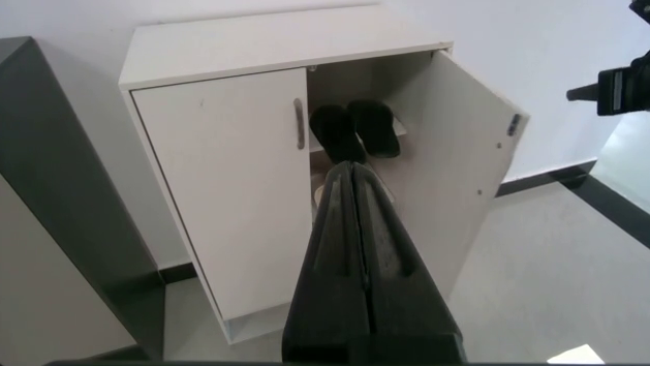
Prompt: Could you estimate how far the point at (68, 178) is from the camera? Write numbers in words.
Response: sixty centimetres

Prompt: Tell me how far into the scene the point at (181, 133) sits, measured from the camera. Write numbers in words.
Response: forty-nine centimetres

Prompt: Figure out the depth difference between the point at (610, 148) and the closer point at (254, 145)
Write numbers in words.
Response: ninety-one centimetres

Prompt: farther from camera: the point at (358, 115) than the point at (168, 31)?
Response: yes

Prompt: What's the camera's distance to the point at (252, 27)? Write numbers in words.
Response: sixty centimetres

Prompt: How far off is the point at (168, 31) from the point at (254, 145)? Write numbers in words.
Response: twenty-six centimetres

